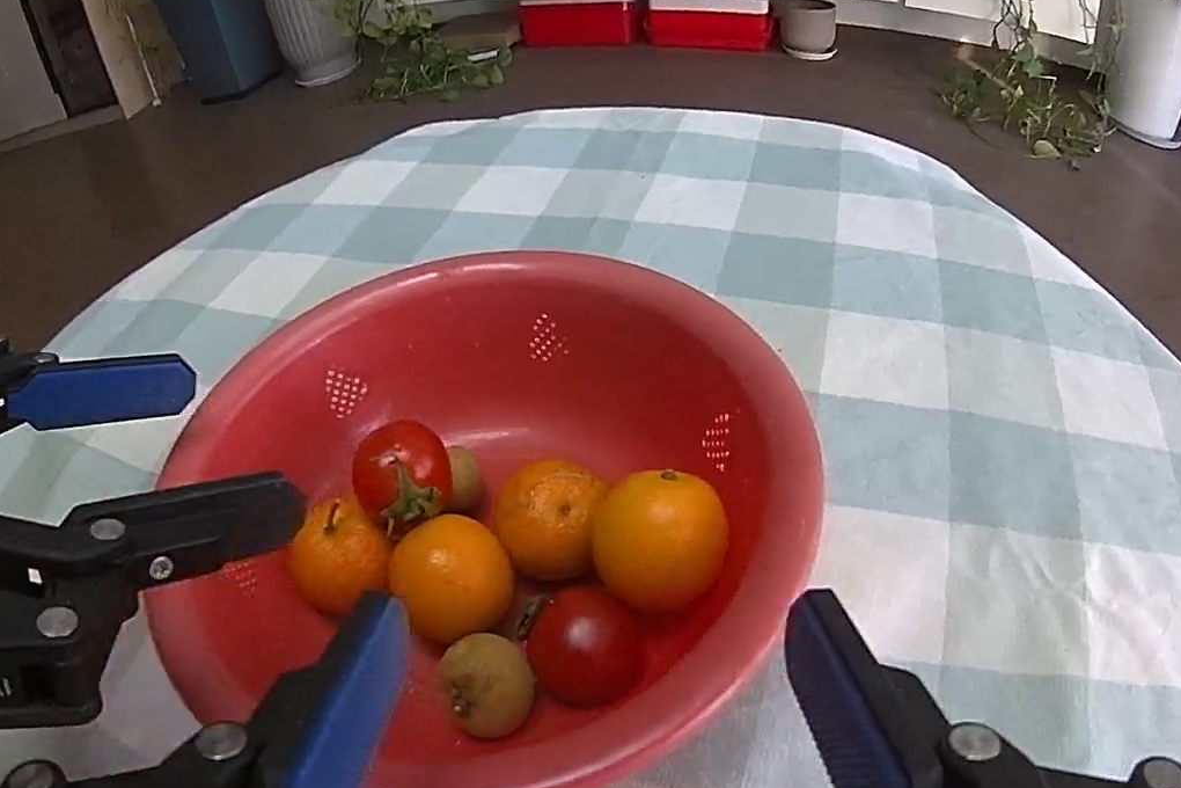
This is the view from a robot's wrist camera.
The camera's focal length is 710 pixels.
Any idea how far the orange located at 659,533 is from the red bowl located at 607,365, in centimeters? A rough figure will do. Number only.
8

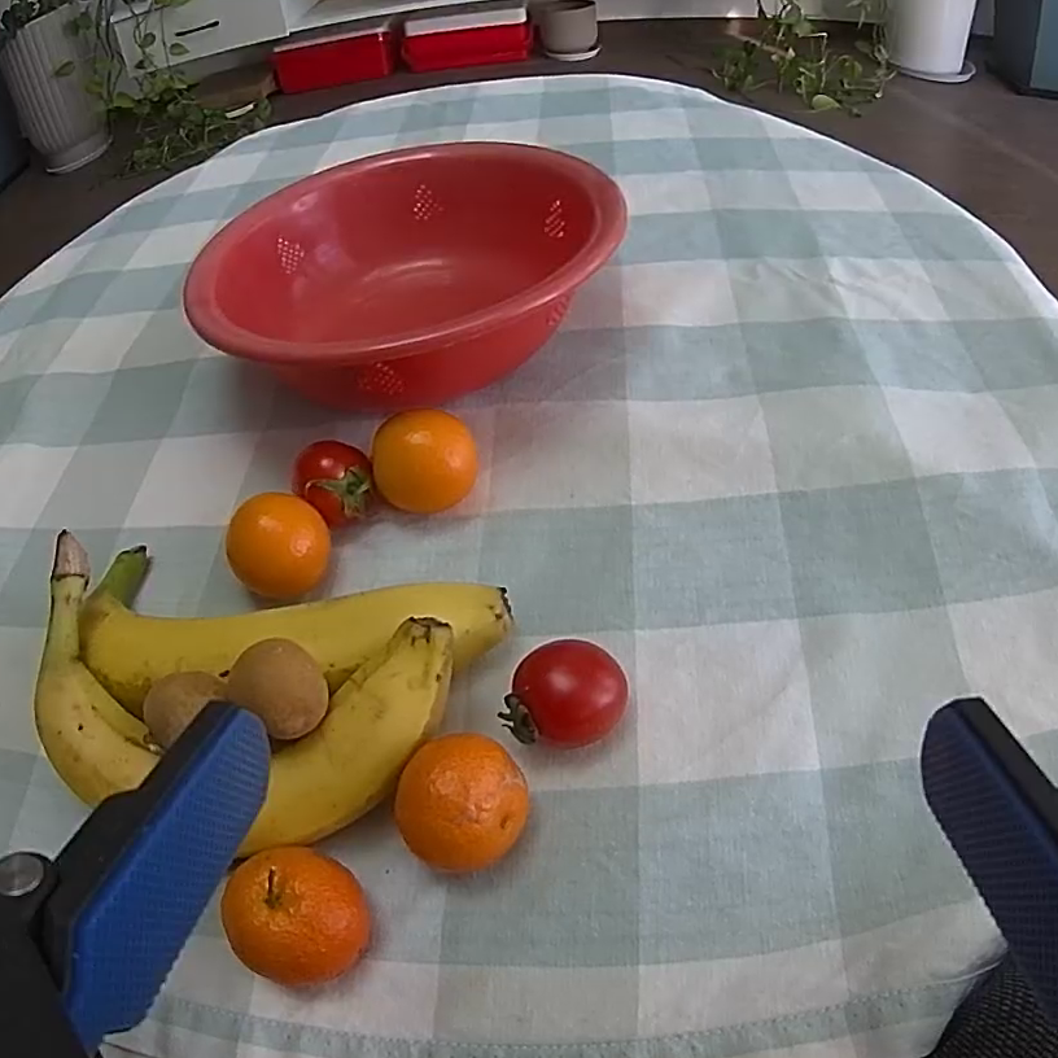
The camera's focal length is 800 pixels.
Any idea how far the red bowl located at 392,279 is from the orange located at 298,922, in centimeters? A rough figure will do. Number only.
32

